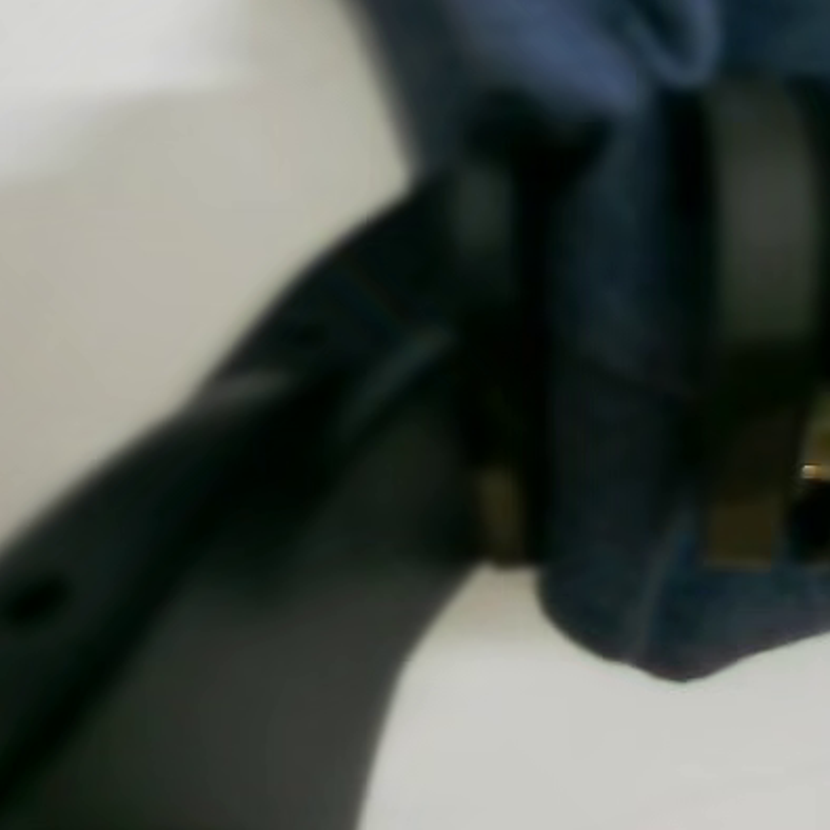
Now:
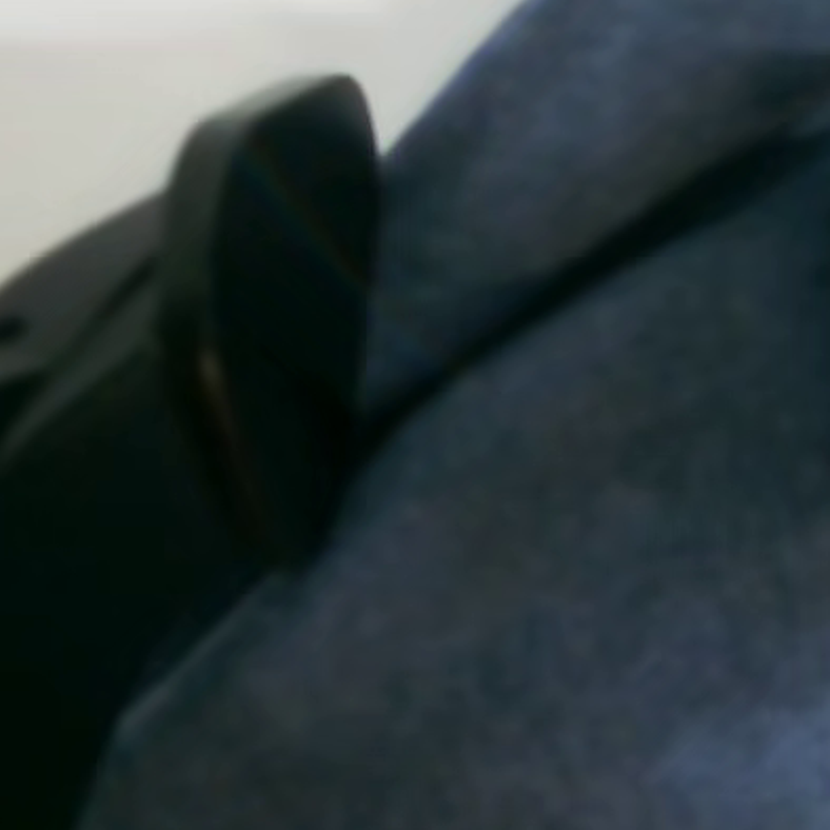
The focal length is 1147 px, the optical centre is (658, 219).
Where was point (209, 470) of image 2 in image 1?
on the gripper
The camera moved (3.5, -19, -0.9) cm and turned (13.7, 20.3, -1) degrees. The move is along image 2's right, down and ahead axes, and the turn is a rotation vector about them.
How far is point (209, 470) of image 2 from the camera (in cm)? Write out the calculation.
Same point in image 1: it moves with the camera, so can't triangulate
Depth ~ 8.5 cm
